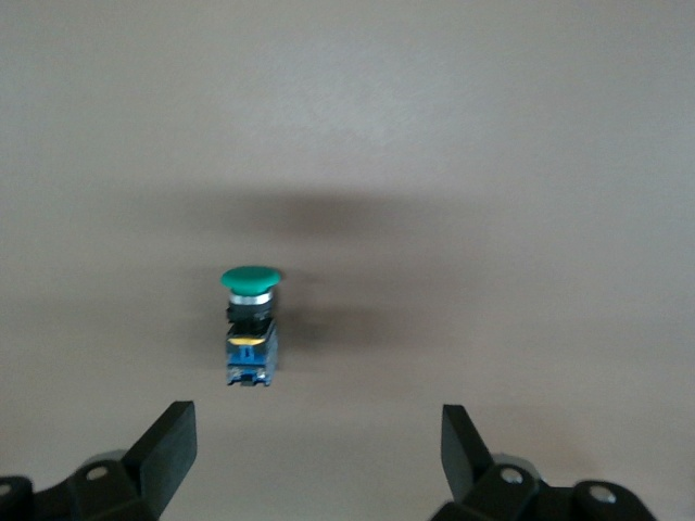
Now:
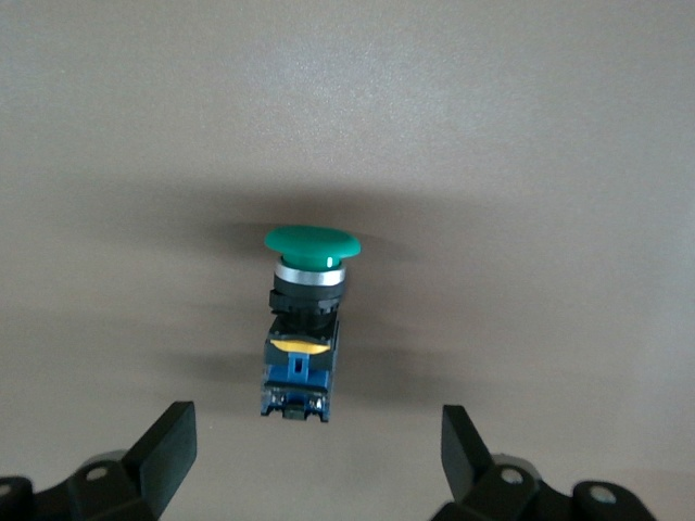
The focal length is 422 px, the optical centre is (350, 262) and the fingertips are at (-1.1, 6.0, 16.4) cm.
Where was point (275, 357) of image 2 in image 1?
[232, 349]
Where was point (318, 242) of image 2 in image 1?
[252, 278]
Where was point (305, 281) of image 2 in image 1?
[246, 302]
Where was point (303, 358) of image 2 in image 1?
[249, 348]
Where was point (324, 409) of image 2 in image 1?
[266, 378]
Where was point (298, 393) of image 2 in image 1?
[249, 369]
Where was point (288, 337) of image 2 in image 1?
[238, 336]
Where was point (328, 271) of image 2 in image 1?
[260, 295]
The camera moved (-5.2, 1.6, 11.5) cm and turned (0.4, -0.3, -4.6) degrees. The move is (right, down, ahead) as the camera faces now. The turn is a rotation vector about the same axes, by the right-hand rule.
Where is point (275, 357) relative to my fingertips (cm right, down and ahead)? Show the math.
Match in image 1: (232, 349)
Lens distortion: small
Corrected for the turn = (232, 349) rotated by (-0.4, 0.3, 4.6) degrees = (228, 342)
Parallax in x = 228 - 275 = -47 px
Pixels from centre = 228 - 350 = -122 px
Depth = (focal length * move right - pixels from centre * move ahead) / parallax = (422 * (-5.2) - (-122) * 11.5) / (-47) = (-2194.4 - (-1403)) / (-47) = -791.4 / (-47) = 16.8 cm
Right of the camera = (x - centre x) * depth / focal length = (275 - 350) * 16.8 / 422 = -3.0 cm
Down from the camera = (y - centre y) * depth / focal length = (357 - 262) * 16.8 / 422 = 3.8 cm
From the fingertips = (right, down, depth) - fingertips = (-3.0, 3.8, 16.8) - (-1.1, 6.0, 16.4) = (-1.9, -2.2, 0.4) cm
Between the fingers? no
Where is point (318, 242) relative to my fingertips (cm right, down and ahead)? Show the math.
Match in image 1: (252, 278)
Lens distortion: small
Corrected for the turn = (252, 278) rotated by (-0.4, 0.3, 4.6) degrees = (253, 273)
Parallax in x = 253 - 318 = -65 px
Pixels from centre = 253 - 350 = -97 px
Depth = (focal length * move right - pixels from centre * move ahead) / parallax = (422 * (-5.2) - (-97) * 11.5) / (-65) = (-2194.4 - (-1115.5)) / (-65) = -1078.9 / (-65) = 16.6 cm
Right of the camera = (x - centre x) * depth / focal length = (318 - 350) * 16.6 / 422 = -1.3 cm
Down from the camera = (y - centre y) * depth / focal length = (242 - 262) * 16.6 / 422 = -0.8 cm
From the fingertips = (right, down, depth) - fingertips = (-1.3, -0.8, 16.6) - (-1.1, 6.0, 16.4) = (-0.2, -6.8, 0.2) cm
Between the fingers? no
